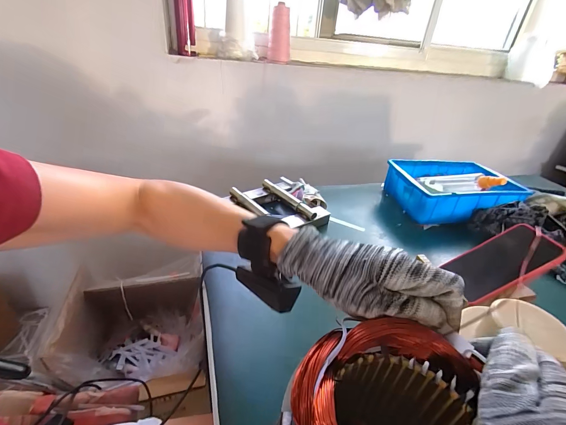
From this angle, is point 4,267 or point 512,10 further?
point 512,10

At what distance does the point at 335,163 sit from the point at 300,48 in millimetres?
455

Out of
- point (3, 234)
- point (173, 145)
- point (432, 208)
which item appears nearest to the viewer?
point (3, 234)

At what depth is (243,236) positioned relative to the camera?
0.890 ft

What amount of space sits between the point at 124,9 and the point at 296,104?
26.14 inches

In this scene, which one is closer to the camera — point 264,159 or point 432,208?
point 432,208

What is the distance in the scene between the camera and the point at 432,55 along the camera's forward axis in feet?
3.78

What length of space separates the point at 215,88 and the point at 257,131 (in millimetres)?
194

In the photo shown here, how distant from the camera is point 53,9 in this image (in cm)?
112.1

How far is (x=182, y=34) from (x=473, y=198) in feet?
2.96

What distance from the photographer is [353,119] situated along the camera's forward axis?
110.0cm

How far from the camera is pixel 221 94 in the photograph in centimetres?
97.8

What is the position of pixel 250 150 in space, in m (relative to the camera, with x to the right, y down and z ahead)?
(-0.116, -0.220, 1.027)

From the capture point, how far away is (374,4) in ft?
2.84

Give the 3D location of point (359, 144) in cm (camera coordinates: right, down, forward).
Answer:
(31.2, -27.8, 118.4)

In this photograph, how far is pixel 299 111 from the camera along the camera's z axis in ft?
3.31

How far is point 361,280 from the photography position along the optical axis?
0.708ft

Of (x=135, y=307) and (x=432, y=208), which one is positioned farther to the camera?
(x=135, y=307)

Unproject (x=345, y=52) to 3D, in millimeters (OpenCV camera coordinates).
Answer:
(227, -586, 1059)

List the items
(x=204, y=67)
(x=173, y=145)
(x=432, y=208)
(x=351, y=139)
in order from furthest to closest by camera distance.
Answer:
(x=351, y=139)
(x=173, y=145)
(x=204, y=67)
(x=432, y=208)

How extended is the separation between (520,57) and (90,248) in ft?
5.93

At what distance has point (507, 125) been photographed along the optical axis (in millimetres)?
1280

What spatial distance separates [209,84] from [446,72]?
95.4 centimetres
